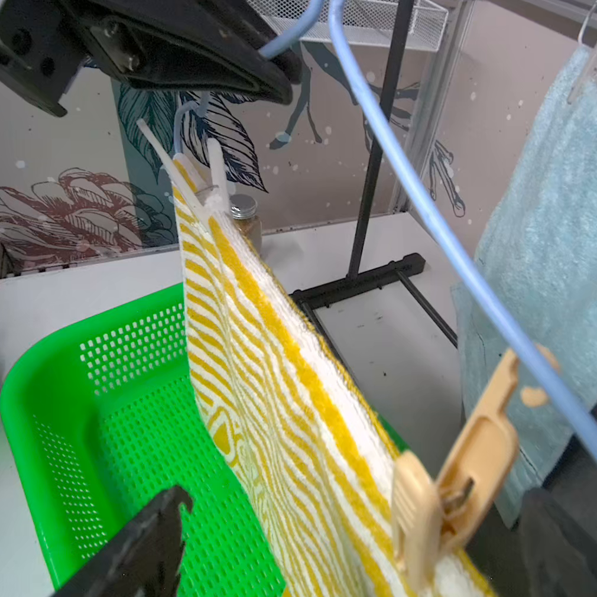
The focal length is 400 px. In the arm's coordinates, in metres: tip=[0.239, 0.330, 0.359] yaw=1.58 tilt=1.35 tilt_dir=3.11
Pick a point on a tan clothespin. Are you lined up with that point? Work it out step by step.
Tan clothespin: at (439, 510)
Spot straight below the gripper: below the image
Offset right in the image ≈ 0.016 m
Offset up in the image ≈ -0.005 m, ignoring height (the point only appears above the landing spot because of the viewpoint)
Image right, in the arm's axes = (cos(yaw), sin(yaw)) = (cos(1.58), sin(1.58)) = (-0.009, 1.000)
Image up, in the arm's axes = (-sin(yaw), cos(yaw)) = (-1.000, -0.009)
Move = offset right * image right + offset up * image up = 0.016 * (-0.009, 1.000) + (-0.005) * (-1.000, -0.009) = (0.005, 0.016) m
Target = tip + move = (0.239, 0.330) + (0.005, 0.016) = (0.244, 0.346) m
Distance to move = sqrt(0.005^2 + 0.016^2) = 0.017 m
Lined up (within 0.02 m)? 0.017 < 0.02, so yes
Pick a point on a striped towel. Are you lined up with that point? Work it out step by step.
Striped towel: at (301, 439)
Spot straight below the gripper: below the image
Offset right in the image ≈ -0.012 m
Offset up in the image ≈ 0.049 m
Image right, in the arm's axes = (cos(yaw), sin(yaw)) = (cos(1.58), sin(1.58)) = (-0.009, 1.000)
Image up, in the arm's axes = (-sin(yaw), cos(yaw)) = (-1.000, -0.009)
Move = offset right * image right + offset up * image up = -0.012 * (-0.009, 1.000) + 0.049 * (-1.000, -0.009) = (-0.049, -0.012) m
Target = tip + move = (0.239, 0.330) + (-0.049, -0.012) = (0.190, 0.318) m
Distance to move = sqrt((-0.049)^2 + (-0.012)^2) = 0.050 m
Lined up (within 0.02 m)? 0.050 >= 0.02, so no
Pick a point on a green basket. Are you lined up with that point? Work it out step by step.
Green basket: at (108, 437)
Spot straight below the gripper: below the image
Offset right in the image ≈ -0.207 m
Offset up in the image ≈ 0.188 m
Image right, in the arm's axes = (cos(yaw), sin(yaw)) = (cos(1.58), sin(1.58)) = (-0.009, 1.000)
Image up, in the arm's axes = (-sin(yaw), cos(yaw)) = (-1.000, -0.009)
Move = offset right * image right + offset up * image up = -0.207 * (-0.009, 1.000) + 0.188 * (-1.000, -0.009) = (-0.186, -0.209) m
Target = tip + move = (0.239, 0.330) + (-0.186, -0.209) = (0.053, 0.121) m
Distance to move = sqrt((-0.186)^2 + (-0.209)^2) = 0.280 m
Lined up (within 0.02 m)? 0.280 >= 0.02, so no
